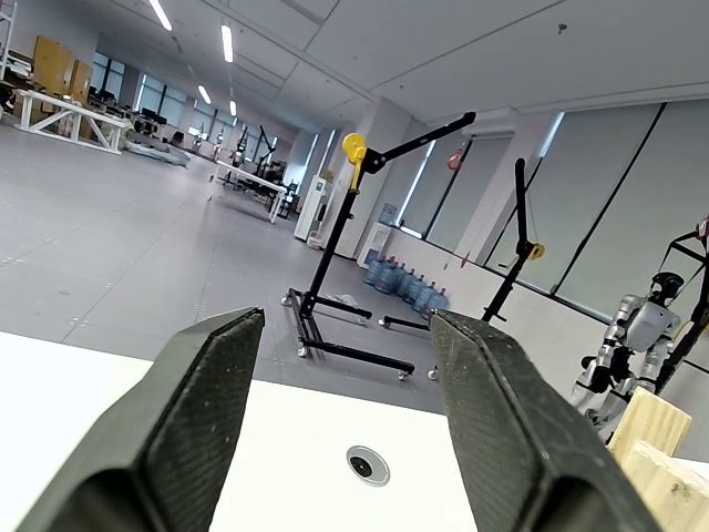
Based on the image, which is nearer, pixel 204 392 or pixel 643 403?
pixel 204 392

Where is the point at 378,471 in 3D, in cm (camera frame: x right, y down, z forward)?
(2.9, 22.2, 41.2)

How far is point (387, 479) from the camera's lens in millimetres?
406

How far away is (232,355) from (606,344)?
2.301 meters

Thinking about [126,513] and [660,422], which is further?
[660,422]

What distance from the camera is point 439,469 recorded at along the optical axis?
46.3 centimetres

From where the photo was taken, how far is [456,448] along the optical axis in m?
0.082

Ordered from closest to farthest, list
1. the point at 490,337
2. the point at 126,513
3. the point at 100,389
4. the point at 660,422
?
the point at 126,513, the point at 490,337, the point at 660,422, the point at 100,389

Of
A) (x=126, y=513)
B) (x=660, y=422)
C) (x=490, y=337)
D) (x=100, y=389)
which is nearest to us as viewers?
(x=126, y=513)

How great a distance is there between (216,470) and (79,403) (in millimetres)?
358

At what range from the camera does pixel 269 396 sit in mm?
457

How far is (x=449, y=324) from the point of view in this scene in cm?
8.7

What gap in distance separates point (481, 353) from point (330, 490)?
1.161 ft

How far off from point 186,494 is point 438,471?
1.534 ft

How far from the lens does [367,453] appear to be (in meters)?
0.431

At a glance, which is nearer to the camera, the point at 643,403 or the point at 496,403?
the point at 496,403

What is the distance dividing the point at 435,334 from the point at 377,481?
0.364 metres

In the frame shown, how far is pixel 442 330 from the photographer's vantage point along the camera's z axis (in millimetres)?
92

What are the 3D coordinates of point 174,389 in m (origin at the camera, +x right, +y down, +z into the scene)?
(-0.032, 0.018, 0.061)

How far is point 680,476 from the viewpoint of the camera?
0.133m

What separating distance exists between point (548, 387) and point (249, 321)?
72 millimetres

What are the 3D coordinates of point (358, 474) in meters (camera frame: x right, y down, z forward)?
(0.005, 0.215, 0.392)

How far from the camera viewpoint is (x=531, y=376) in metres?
0.066
